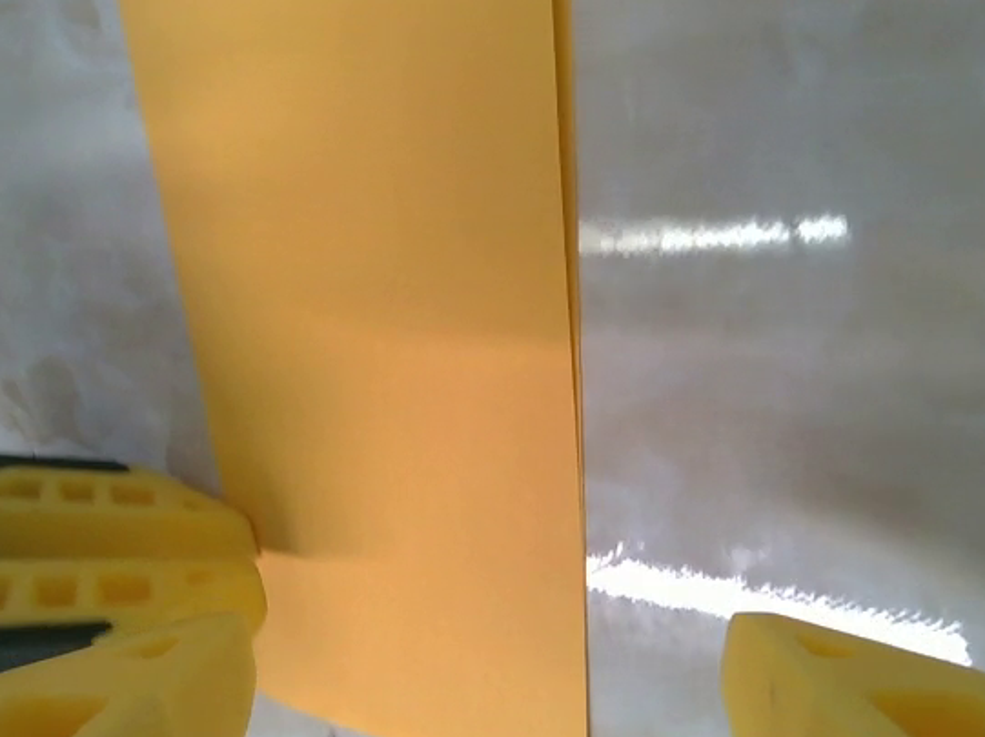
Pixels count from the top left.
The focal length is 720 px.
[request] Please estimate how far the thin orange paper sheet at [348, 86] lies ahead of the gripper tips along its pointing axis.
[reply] It's 0.073m.
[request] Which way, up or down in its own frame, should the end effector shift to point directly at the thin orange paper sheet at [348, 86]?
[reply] Shift up.
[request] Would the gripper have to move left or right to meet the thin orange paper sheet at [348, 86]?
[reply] The answer is left.
